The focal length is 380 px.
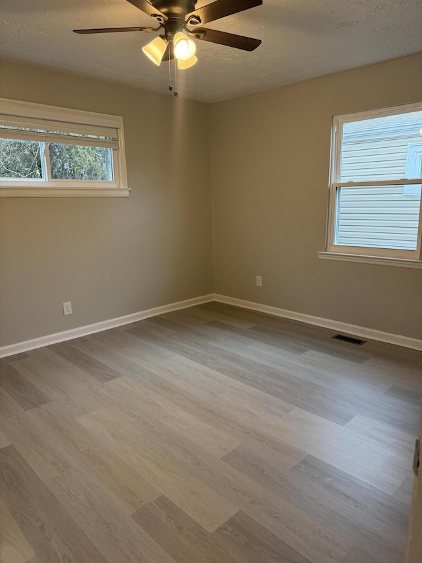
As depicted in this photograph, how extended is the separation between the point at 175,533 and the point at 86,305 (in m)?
2.56

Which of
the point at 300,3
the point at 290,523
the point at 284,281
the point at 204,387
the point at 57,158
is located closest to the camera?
the point at 290,523

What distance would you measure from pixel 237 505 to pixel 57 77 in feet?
11.2

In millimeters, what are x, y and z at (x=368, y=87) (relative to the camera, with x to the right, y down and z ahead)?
(1329, -1638, 3195)

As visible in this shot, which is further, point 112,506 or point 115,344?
point 115,344

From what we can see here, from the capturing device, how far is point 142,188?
13.0ft

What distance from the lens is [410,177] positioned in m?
3.12

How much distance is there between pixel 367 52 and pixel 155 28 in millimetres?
1718

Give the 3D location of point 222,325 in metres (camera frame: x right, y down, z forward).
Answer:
(0.12, 0.45, 3.92)

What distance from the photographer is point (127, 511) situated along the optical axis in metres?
1.60

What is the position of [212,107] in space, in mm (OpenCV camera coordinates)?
(19, -2032, 4430)

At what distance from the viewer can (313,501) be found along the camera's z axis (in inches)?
64.6

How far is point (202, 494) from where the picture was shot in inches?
66.8

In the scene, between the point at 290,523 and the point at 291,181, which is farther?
the point at 291,181

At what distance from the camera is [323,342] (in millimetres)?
3398

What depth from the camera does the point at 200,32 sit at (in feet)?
6.63

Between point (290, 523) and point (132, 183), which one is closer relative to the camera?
point (290, 523)

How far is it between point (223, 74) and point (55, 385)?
9.51ft

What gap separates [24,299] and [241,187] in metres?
2.55

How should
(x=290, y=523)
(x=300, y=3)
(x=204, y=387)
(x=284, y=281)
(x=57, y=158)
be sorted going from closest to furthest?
(x=290, y=523) → (x=300, y=3) → (x=204, y=387) → (x=57, y=158) → (x=284, y=281)

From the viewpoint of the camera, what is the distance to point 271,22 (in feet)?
7.68

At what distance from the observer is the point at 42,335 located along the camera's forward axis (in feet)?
11.2

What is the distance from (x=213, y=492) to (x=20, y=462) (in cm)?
100
